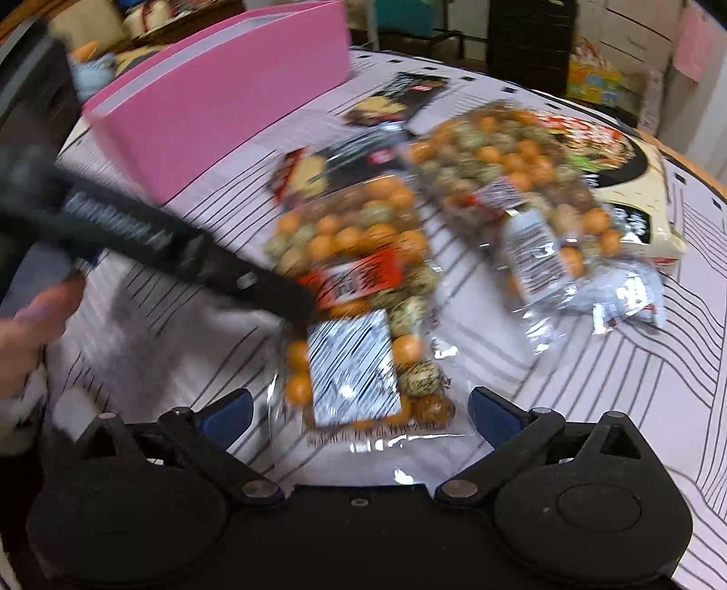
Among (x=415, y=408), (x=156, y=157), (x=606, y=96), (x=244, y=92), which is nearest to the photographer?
(x=415, y=408)

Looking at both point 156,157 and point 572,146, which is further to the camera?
point 156,157

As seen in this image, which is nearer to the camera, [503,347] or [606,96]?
[503,347]

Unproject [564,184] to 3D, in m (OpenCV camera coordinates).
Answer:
(0.110, -0.070, 0.148)

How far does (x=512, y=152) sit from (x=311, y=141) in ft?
0.583

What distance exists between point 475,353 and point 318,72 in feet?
1.077

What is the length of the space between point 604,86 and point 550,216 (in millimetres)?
1537

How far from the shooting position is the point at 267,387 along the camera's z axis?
16.7 cm

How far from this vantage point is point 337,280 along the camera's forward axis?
0.510 feet

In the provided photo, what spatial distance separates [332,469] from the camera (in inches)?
5.65

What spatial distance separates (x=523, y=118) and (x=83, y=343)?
349 millimetres

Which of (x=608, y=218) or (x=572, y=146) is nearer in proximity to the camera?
(x=608, y=218)

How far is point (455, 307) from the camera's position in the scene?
0.176 metres

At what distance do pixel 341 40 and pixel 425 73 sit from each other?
0.110 metres

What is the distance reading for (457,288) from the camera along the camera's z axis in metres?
0.181

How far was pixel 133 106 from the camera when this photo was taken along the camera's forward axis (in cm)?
18.1

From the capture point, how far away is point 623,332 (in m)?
0.150

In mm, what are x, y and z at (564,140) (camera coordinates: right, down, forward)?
(144, -122, 182)

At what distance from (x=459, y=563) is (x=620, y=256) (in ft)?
0.571

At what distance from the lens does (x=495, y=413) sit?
10.5cm

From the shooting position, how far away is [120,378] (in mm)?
180

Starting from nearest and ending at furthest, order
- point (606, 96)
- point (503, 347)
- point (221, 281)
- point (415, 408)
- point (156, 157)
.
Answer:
point (221, 281), point (415, 408), point (503, 347), point (156, 157), point (606, 96)

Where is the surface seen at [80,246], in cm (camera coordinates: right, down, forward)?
(-8.3, -2.1, 7.5)
